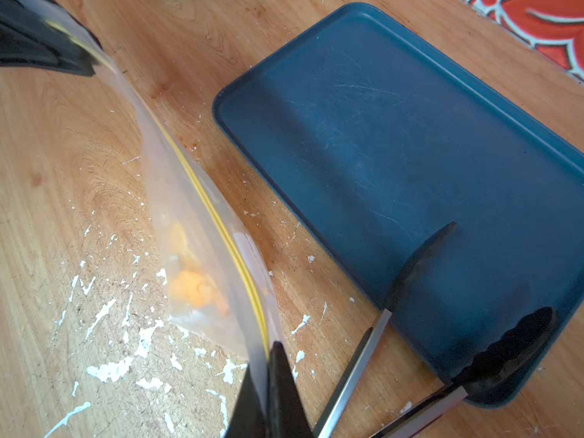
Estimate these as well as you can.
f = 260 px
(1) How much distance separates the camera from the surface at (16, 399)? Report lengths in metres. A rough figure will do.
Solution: The camera is 0.20 m from the surface at (16, 399).
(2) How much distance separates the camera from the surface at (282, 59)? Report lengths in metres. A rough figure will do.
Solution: The camera is 0.33 m from the surface at (282, 59).
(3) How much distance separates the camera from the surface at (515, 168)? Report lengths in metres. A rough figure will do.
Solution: The camera is 0.30 m from the surface at (515, 168).
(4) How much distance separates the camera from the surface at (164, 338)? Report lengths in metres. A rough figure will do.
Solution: The camera is 0.23 m from the surface at (164, 338).
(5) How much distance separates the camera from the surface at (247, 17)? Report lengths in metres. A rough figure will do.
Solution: The camera is 0.36 m from the surface at (247, 17).
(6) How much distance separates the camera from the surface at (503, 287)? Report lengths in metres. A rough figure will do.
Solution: The camera is 0.26 m from the surface at (503, 287).
